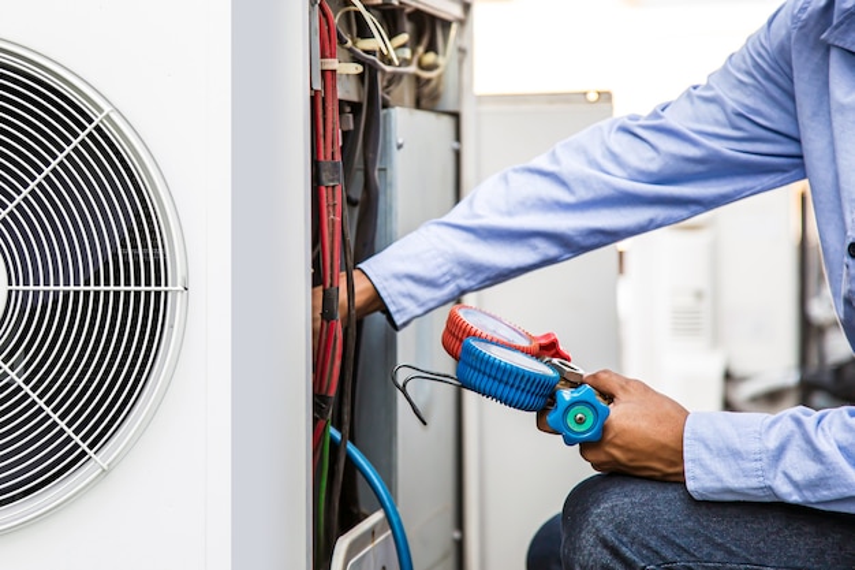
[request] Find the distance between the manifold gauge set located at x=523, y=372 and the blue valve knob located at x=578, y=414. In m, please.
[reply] 0.06
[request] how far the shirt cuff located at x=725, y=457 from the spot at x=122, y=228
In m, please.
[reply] 0.53
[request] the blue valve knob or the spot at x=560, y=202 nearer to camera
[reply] blue valve knob
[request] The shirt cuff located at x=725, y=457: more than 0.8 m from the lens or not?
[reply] Yes
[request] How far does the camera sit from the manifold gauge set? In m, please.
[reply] 1.27
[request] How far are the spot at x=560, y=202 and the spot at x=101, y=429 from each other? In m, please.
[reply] 0.52
